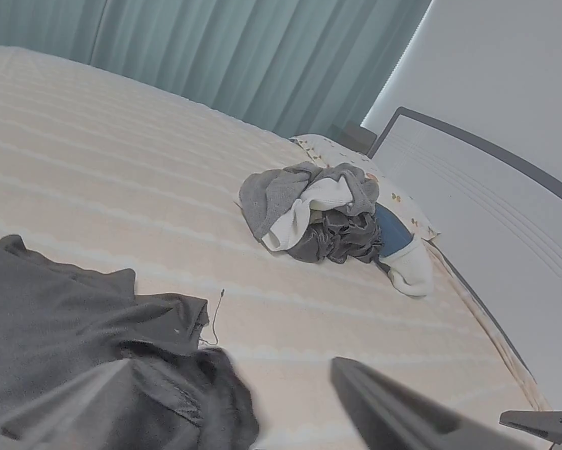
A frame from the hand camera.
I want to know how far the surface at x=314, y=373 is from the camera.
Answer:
The camera is 0.241 metres from the surface at x=314, y=373.
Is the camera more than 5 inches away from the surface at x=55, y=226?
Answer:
yep
